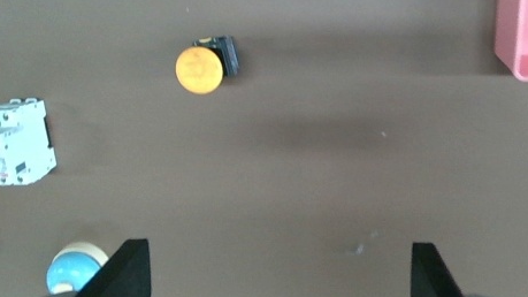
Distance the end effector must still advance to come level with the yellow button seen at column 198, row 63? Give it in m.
0.206m
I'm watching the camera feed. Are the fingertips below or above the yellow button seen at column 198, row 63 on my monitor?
below
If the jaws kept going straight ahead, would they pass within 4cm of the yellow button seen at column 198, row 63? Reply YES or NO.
NO
